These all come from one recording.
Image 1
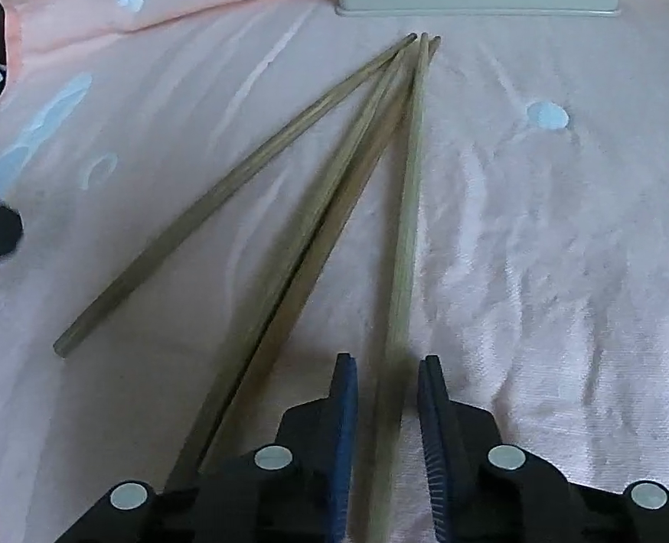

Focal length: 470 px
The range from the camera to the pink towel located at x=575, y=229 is 0.143 meters.
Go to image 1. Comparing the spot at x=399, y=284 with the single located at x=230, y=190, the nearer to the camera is the spot at x=399, y=284.
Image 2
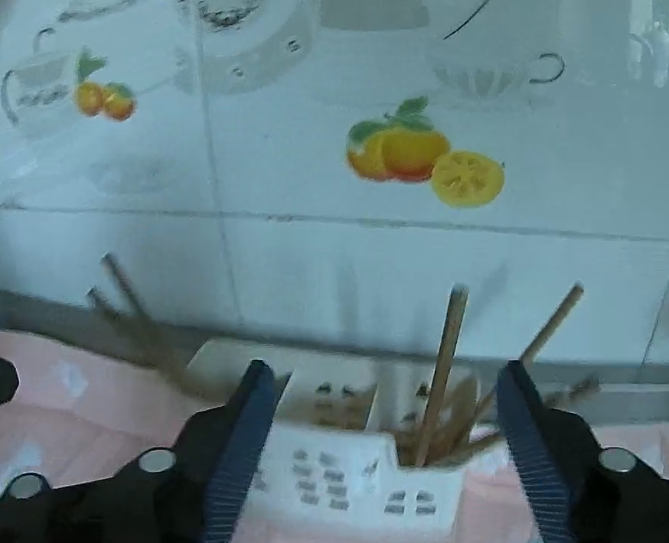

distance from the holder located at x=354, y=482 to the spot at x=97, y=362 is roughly 0.283 meters
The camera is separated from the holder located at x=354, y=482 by 0.287 meters.
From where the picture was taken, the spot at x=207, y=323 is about 0.399 meters away.
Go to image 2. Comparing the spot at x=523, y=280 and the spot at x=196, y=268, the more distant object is the spot at x=196, y=268.
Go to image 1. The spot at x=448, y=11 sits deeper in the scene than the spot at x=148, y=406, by 0.114 meters.
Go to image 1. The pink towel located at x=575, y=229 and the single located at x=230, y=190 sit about 0.137 meters from each other.
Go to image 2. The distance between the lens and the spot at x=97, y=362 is 0.418 meters.
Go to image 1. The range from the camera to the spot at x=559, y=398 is 0.112 meters.
